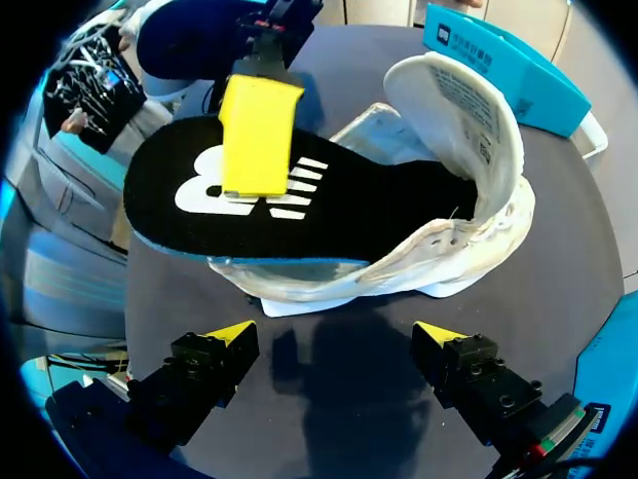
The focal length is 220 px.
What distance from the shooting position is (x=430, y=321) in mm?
162

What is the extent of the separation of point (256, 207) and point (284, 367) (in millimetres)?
161

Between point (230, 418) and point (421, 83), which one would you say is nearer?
point (421, 83)

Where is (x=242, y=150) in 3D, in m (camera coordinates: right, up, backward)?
(-0.024, 0.027, -0.060)

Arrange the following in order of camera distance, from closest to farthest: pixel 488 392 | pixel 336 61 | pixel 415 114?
pixel 488 392 → pixel 415 114 → pixel 336 61

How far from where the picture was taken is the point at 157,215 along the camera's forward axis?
4.9cm

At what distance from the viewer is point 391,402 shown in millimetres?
142

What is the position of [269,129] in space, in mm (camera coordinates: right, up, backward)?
(-16, 36, -62)

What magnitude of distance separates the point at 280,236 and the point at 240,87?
51mm

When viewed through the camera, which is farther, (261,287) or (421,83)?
(261,287)

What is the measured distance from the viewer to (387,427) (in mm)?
133

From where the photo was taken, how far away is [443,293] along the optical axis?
0.16 metres

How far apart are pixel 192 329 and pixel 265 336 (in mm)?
90

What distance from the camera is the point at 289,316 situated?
0.18 m

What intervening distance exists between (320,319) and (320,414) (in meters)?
0.09

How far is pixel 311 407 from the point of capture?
15.1 cm

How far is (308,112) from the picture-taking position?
271mm
